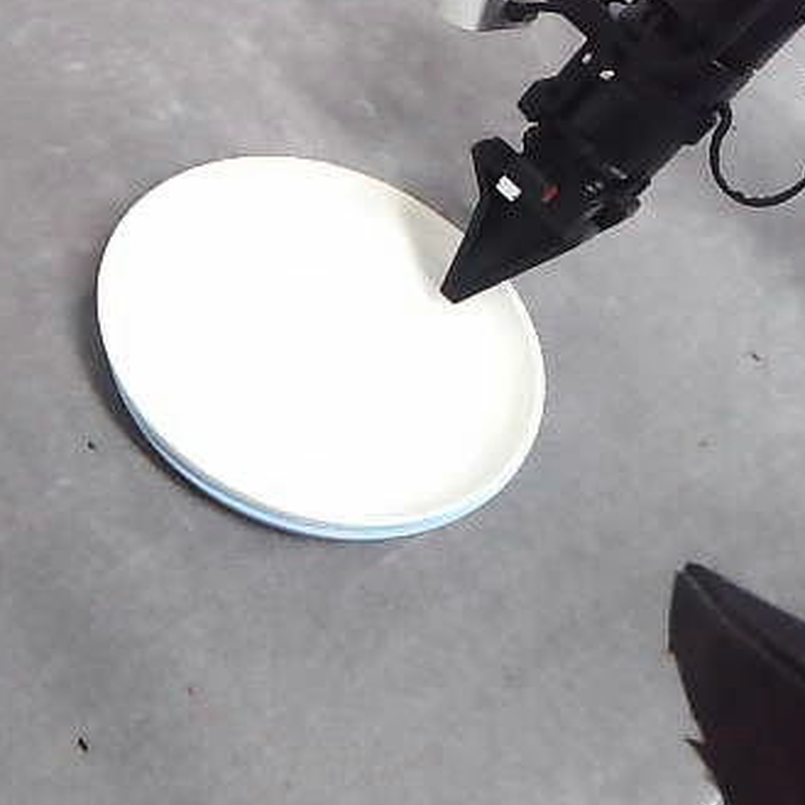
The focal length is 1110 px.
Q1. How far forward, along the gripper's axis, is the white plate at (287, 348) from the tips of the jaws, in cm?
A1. 36.5 centimeters ahead.

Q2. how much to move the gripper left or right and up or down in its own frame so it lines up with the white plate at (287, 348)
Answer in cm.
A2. It's 0.9 centimeters to the right and 11.1 centimeters down.

